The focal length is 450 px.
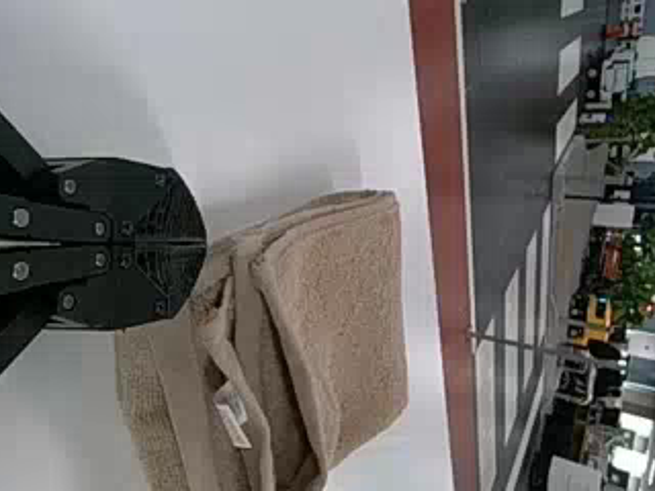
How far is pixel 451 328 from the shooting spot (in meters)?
3.163

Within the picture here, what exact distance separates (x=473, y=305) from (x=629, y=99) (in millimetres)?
6771

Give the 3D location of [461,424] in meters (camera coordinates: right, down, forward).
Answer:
(1.134, 1.514, 3.681)

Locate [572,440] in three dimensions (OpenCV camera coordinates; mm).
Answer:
(4545, 3637, 7944)

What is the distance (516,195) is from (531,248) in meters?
1.196

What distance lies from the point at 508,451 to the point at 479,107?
4646mm

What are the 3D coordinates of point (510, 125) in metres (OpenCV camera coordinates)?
(1.677, -1.097, 3.952)

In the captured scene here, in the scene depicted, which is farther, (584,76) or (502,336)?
(584,76)

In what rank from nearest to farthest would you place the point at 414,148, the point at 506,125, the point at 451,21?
the point at 414,148 → the point at 451,21 → the point at 506,125

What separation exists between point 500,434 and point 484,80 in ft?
13.339

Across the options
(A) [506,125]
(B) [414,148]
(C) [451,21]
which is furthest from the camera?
(A) [506,125]

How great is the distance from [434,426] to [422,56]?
6.986ft

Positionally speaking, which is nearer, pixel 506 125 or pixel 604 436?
pixel 506 125

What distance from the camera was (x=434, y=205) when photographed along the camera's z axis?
103.97 inches

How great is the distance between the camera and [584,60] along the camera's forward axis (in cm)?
738.9

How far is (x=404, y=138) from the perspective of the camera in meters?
0.448

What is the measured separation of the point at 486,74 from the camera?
3.223 metres

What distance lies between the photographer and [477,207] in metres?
3.393

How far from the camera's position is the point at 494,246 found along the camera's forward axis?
12.797ft

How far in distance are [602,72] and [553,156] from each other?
2.989 m

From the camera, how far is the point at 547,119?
212.21 inches

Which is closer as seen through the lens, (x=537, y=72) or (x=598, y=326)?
(x=537, y=72)

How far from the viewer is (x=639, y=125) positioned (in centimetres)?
726.0
